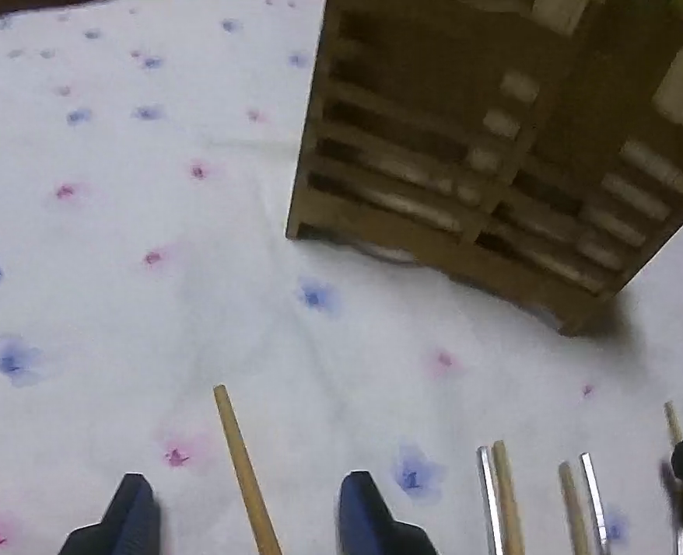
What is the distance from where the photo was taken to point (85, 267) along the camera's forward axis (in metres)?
0.152

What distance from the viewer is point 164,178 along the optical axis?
0.190m

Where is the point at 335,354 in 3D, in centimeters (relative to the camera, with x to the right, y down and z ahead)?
(-0.2, 2.5, 15.6)

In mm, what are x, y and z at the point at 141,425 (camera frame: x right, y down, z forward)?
(-56, 42, 123)

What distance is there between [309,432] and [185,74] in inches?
8.36

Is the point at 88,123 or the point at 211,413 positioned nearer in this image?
the point at 211,413

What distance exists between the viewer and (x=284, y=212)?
0.629 ft

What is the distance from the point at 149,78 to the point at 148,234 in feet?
0.411

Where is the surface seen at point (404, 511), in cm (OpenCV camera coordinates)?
(2.1, 6.7, 12.8)

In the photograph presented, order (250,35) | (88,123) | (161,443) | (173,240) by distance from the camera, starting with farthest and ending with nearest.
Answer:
1. (250,35)
2. (88,123)
3. (173,240)
4. (161,443)

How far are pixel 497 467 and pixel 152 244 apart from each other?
14.4 cm

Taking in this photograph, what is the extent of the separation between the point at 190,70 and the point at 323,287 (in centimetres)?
16.7

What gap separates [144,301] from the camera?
150 mm

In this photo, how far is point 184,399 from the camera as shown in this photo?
0.432 feet

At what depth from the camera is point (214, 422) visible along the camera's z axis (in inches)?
5.12

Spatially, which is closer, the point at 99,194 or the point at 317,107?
the point at 317,107

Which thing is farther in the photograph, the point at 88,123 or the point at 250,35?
the point at 250,35

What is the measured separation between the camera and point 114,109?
21.5 centimetres

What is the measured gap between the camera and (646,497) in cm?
15.5

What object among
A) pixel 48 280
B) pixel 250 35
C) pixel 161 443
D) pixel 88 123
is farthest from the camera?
pixel 250 35

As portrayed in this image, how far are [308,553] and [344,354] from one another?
6.5 cm

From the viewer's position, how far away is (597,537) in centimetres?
13.9

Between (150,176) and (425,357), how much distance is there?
5.18 inches
